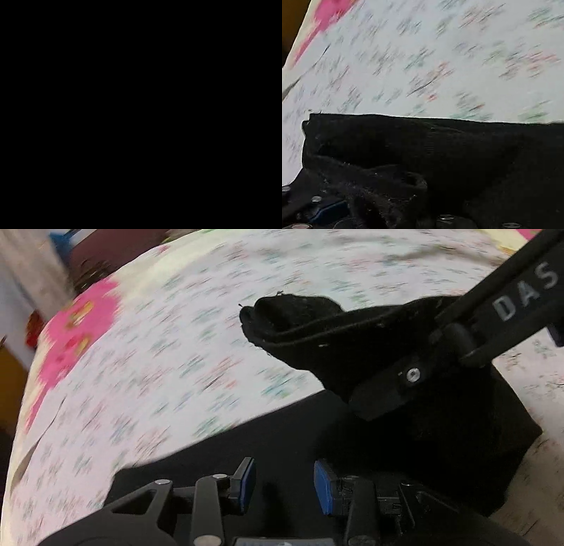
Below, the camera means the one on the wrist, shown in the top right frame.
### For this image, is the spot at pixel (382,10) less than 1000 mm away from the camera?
yes

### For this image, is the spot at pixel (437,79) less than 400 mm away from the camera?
yes

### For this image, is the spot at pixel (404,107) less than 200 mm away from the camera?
no

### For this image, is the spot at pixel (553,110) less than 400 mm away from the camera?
yes

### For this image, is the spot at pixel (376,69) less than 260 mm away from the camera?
no

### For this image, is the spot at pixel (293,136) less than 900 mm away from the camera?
yes

